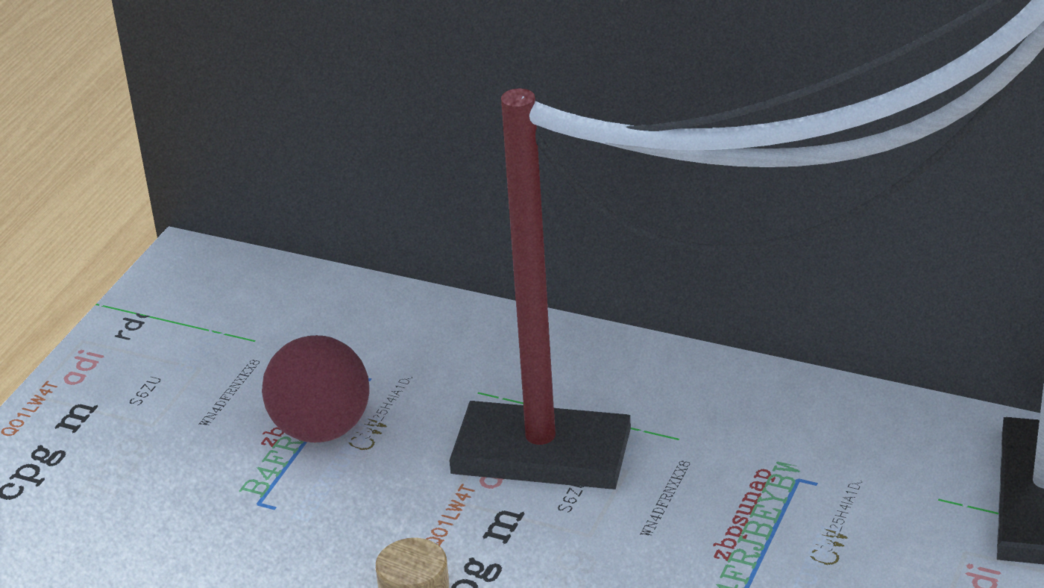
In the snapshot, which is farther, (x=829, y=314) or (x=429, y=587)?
(x=829, y=314)

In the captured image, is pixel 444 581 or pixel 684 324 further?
pixel 684 324

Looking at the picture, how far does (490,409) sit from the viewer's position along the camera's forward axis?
135.6 cm

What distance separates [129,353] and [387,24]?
0.283 metres

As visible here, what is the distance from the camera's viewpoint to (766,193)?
4.373 ft

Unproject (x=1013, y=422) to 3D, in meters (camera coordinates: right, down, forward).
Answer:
(0.298, 0.078, 1.318)

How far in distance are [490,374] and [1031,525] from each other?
36.1 cm

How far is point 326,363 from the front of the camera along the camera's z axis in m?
1.325

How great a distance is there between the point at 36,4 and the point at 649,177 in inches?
97.44

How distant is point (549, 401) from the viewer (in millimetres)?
1310

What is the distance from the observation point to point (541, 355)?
1.286 metres

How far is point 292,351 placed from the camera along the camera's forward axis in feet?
4.371

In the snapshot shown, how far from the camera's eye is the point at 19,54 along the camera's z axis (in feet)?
11.494

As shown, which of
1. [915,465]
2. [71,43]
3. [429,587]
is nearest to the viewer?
[429,587]

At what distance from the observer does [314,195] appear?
1488 millimetres

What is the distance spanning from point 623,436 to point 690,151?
22.3 centimetres

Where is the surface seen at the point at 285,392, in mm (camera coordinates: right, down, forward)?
(-144, 60, 1323)
